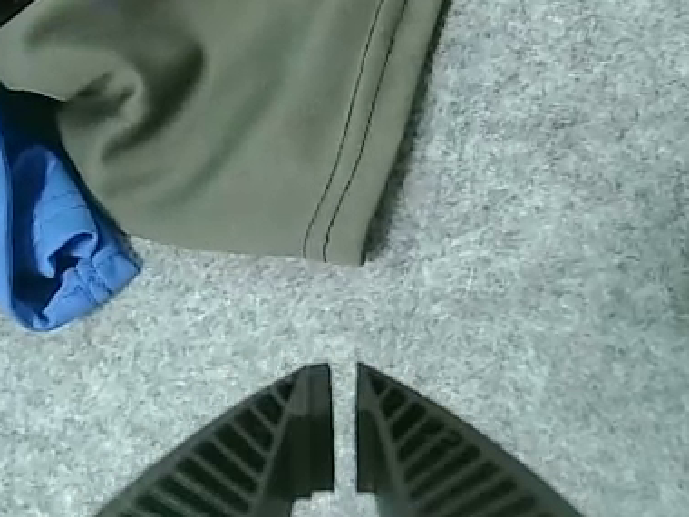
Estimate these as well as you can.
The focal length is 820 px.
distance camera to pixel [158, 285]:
289 millimeters.
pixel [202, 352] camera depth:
280 millimeters.
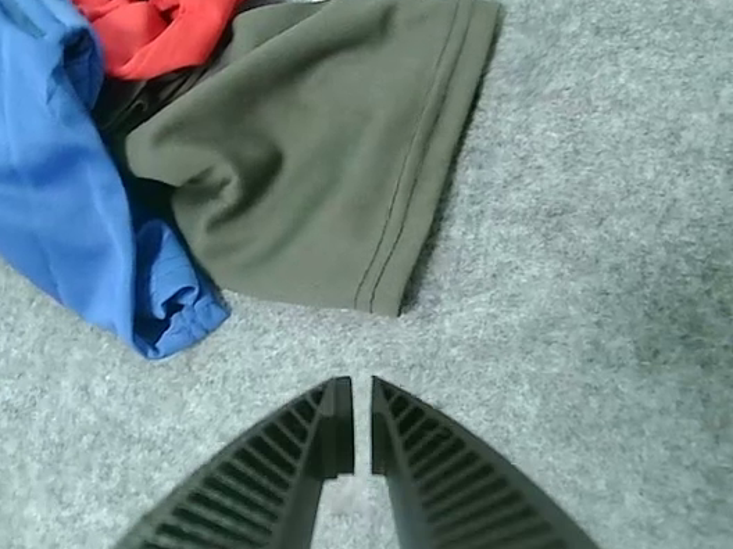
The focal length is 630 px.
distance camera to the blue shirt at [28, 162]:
272 millimeters.
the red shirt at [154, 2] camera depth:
297 millimeters.
